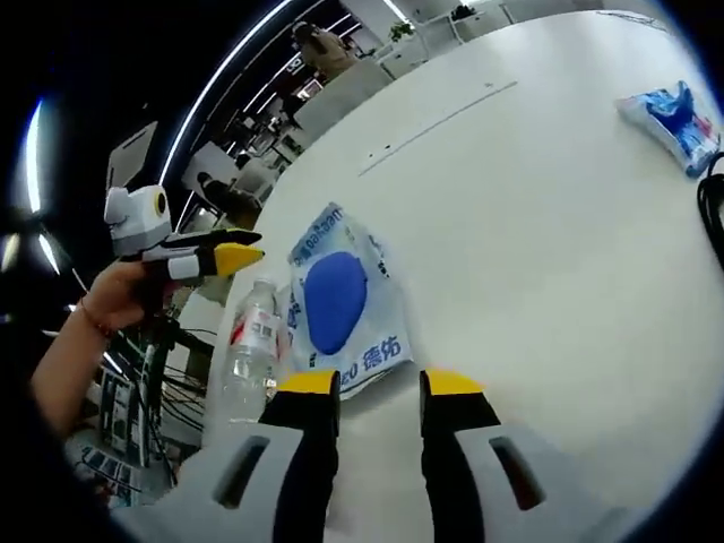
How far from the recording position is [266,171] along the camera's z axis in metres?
2.604

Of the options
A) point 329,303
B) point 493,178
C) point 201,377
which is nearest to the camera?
point 493,178

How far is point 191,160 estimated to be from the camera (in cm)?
381.5

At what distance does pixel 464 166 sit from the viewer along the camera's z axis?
0.677ft

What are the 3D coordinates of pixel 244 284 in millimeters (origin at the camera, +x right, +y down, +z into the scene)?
(-284, 45, 465)

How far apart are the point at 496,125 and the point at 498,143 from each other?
39 mm

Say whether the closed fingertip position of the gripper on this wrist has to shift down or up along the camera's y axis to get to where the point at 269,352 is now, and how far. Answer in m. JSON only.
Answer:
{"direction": "down", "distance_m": 0.039}

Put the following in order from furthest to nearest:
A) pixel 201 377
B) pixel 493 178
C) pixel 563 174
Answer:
pixel 201 377 → pixel 493 178 → pixel 563 174

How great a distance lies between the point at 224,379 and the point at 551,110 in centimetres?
45.1

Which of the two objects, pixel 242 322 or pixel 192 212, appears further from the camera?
pixel 192 212

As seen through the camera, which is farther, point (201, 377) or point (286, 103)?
point (286, 103)

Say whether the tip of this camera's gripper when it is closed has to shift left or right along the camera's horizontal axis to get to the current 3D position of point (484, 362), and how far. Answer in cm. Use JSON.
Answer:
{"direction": "right", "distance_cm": 4.9}

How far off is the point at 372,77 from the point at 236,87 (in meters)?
4.999

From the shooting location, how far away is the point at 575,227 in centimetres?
11.0

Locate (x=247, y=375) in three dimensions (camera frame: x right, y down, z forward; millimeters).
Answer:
(-131, 114, 199)

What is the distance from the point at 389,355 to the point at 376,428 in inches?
2.13

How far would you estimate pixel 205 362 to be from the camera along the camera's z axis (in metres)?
1.390

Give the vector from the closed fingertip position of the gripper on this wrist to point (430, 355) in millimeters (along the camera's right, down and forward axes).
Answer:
(23, 1, 9)

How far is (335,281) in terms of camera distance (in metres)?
0.219

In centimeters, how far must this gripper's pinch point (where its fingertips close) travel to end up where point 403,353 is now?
0.6

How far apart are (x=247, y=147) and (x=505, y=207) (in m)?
3.747

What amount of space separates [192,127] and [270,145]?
8.565 feet

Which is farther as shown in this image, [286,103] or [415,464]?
[286,103]

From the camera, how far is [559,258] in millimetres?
111

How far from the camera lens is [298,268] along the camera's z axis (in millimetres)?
289

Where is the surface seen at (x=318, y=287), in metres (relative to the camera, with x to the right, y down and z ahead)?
(-0.056, 0.024, 0.232)

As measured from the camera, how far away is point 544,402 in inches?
3.14
